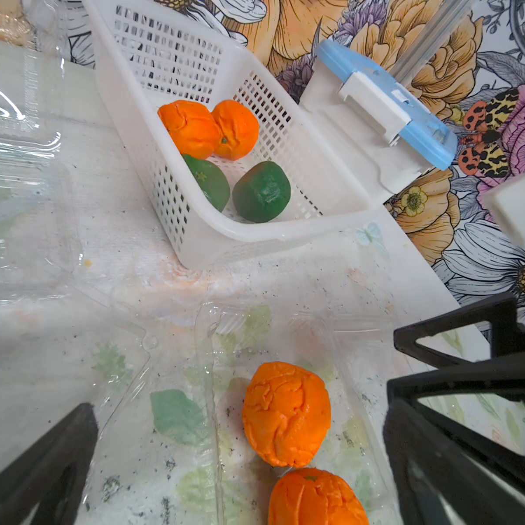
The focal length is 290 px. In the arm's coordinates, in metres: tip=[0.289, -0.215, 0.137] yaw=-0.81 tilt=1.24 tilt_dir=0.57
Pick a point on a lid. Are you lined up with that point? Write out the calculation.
Lid: at (427, 134)
Where the gripper would land, going straight down: (142, 473)
Offset right in the picture: about 0.240 m
Offset up in the picture: about 0.323 m
Picture right, in the arm's axes = (cos(yaw), sin(yaw)) = (cos(-0.81), sin(-0.81)) = (0.689, -0.724)
Picture up, in the arm's axes = (-sin(yaw), cos(yaw)) = (0.724, 0.689)
Move = offset right * picture right + offset up * picture up = 0.240 * (0.689, -0.724) + 0.323 * (0.724, 0.689) = (0.399, 0.049) m
Goal = tip + move = (0.289, -0.215) + (0.399, 0.049) = (0.688, -0.166) m
Length of the move = sqrt(0.399^2 + 0.049^2) = 0.402 m
Lined up (within 0.02 m)? 0.402 >= 0.02, so no
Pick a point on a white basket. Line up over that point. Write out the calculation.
White basket: at (164, 59)
Where the gripper would land, going straight down: (142, 473)
Offset right in the picture: about -0.077 m, after correcting for the viewing angle (in raw pixels, the point is right of the landing spot)
Offset up in the picture: about 0.415 m
Picture right, in the arm's axes = (cos(yaw), sin(yaw)) = (cos(-0.81), sin(-0.81)) = (0.689, -0.724)
Picture up, in the arm's axes = (-sin(yaw), cos(yaw)) = (0.724, 0.689)
Move = offset right * picture right + offset up * picture up = -0.077 * (0.689, -0.724) + 0.415 * (0.724, 0.689) = (0.247, 0.342) m
Goal = tip + move = (0.289, -0.215) + (0.247, 0.342) = (0.536, 0.127) m
Length of the move = sqrt(0.247^2 + 0.342^2) = 0.422 m
Already lined up (within 0.02 m)? 0.422 >= 0.02, so no
